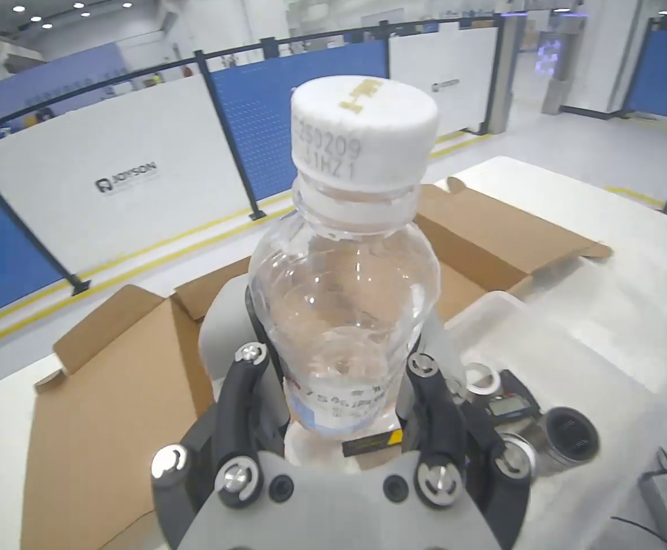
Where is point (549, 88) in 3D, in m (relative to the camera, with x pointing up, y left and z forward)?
(2.345, -2.692, 3.299)

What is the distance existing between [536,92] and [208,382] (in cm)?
487.2

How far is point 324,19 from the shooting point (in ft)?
8.666

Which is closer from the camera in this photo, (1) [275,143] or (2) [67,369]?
(2) [67,369]

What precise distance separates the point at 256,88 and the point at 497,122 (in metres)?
2.615

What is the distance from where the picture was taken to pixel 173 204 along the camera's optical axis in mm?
2144

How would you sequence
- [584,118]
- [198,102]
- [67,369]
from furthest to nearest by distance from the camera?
[584,118] > [198,102] > [67,369]

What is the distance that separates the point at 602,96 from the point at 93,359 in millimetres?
4897

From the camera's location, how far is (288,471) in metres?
0.060

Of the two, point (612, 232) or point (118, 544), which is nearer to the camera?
point (118, 544)

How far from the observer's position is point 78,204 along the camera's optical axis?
1.822 meters

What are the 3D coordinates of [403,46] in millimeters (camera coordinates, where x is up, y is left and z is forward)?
(1921, -589, 2312)

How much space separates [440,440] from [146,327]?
1.527 ft

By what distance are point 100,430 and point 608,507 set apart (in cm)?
52.2

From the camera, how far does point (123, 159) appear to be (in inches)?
72.30

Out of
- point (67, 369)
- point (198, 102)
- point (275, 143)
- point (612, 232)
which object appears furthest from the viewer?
point (275, 143)

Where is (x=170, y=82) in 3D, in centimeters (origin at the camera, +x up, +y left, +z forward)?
(123.5, 104.5, 175.9)

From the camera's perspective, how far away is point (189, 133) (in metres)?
1.951

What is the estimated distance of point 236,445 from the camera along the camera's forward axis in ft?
0.216

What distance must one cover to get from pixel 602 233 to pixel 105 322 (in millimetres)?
915

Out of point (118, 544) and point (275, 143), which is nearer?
point (118, 544)

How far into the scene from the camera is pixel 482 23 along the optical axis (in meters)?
2.524

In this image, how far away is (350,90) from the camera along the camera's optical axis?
69 mm
